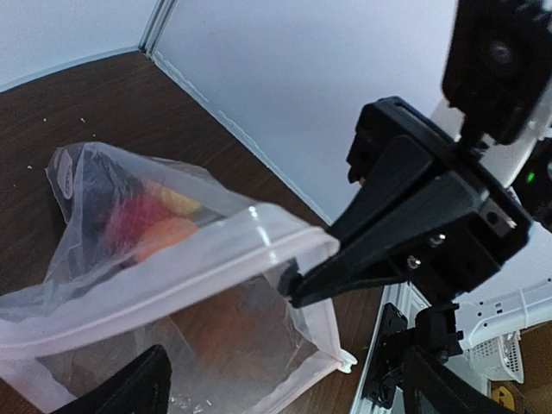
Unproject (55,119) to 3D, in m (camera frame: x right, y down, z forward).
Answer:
(-0.322, -0.136, 0.308)

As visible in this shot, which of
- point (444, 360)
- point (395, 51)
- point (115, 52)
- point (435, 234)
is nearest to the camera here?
point (435, 234)

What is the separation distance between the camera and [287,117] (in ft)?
1.715

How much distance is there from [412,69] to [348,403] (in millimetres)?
525

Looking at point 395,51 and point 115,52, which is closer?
point 395,51

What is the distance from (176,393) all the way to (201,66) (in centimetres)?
56.3

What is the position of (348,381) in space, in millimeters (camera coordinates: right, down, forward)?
(97, 249, 381)

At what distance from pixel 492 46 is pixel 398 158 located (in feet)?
0.194

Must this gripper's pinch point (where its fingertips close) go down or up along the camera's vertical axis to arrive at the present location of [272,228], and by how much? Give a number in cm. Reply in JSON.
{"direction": "up", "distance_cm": 5.0}

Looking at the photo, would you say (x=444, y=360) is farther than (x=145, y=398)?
Yes

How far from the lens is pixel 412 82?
407 mm

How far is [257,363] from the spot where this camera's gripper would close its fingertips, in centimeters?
26.2

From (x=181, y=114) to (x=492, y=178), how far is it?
0.476 meters

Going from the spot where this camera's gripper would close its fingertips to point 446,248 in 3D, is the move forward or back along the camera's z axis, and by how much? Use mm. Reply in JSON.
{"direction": "forward", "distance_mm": 32}

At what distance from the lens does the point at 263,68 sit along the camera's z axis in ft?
1.592

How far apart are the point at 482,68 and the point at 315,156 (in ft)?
1.581

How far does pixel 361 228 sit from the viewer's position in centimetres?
10.1

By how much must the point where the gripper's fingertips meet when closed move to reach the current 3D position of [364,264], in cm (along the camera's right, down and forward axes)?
(2.7, -3.6, 0.4)

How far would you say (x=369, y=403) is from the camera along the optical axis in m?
0.379

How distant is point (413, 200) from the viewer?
0.332ft

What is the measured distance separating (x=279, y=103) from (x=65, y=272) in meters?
0.440

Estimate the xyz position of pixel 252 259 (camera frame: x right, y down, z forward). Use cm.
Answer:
(-0.7, 1.0, 6.5)

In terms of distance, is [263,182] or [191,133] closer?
[191,133]

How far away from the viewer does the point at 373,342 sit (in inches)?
17.74

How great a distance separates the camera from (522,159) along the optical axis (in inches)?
3.73

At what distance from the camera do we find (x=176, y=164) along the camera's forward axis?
15.81 inches

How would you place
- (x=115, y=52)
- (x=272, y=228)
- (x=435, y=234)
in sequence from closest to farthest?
1. (x=272, y=228)
2. (x=435, y=234)
3. (x=115, y=52)
